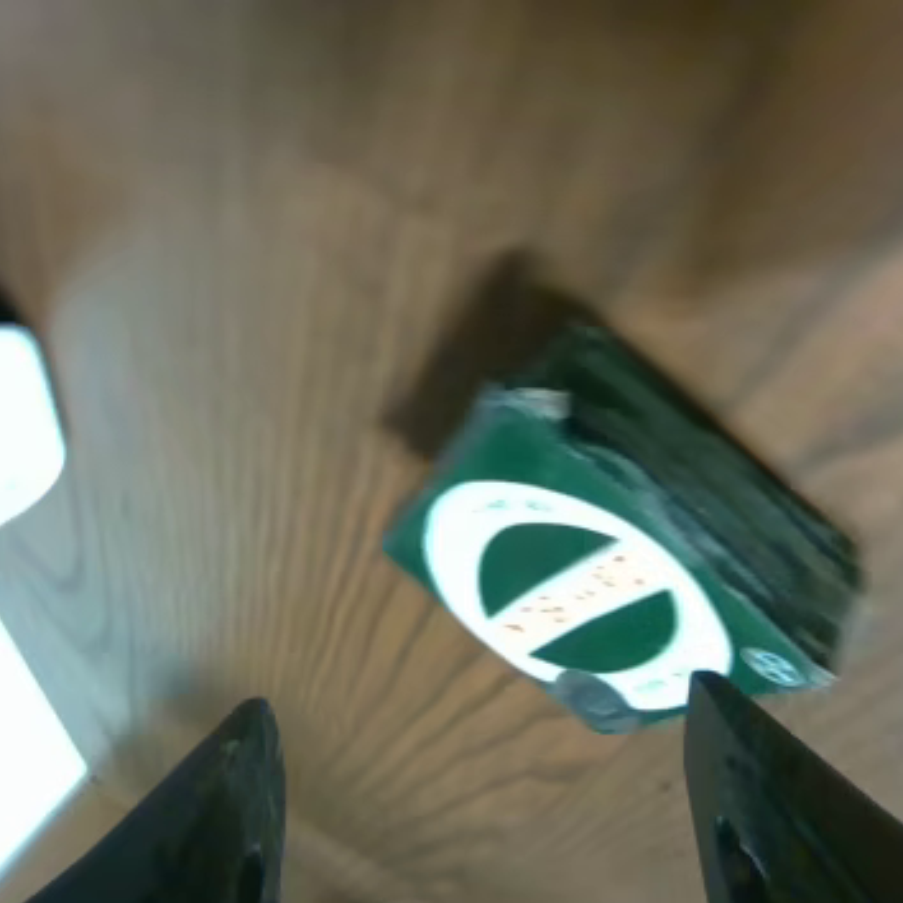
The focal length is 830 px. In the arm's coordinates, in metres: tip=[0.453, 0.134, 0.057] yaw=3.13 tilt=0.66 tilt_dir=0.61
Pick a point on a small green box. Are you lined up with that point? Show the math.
Small green box: at (608, 539)
Spot straight below the gripper: (620, 509)
Gap right in the image ~ -0.001 m
Gap up in the image ~ -0.007 m
Image right, in the arm's axes = (cos(yaw), sin(yaw)) = (cos(3.13), sin(3.13)) = (-1.000, 0.012)
Image up, in the arm's axes = (-sin(yaw), cos(yaw)) = (-0.012, -1.000)
Move = gap right * image right + gap up * image up = -0.001 * (-1.000, 0.012) + (-0.007) * (-0.012, -1.000) = (0.001, 0.007) m
New position = tip + move = (0.453, 0.134) + (0.001, 0.007) = (0.454, 0.141) m
Distance to move = sqrt(0.001**2 + 0.007**2) = 0.007 m
Lined up (within 0.02 m)? 0.007 < 0.02, so yes
